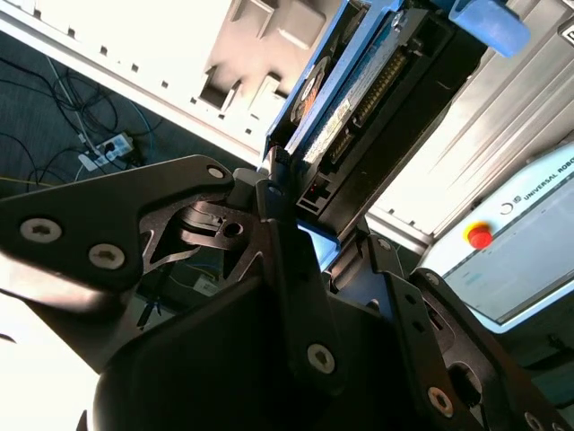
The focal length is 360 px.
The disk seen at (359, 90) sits 0.117 metres from the camera.
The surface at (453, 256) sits 0.526 metres from the camera.
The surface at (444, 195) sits 0.510 metres from the camera.
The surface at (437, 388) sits 0.076 metres from the camera.
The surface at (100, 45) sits 0.426 metres from the camera.
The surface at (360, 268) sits 0.122 metres from the camera.
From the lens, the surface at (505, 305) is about 0.572 metres away.
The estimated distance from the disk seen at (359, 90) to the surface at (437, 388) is 0.089 metres.
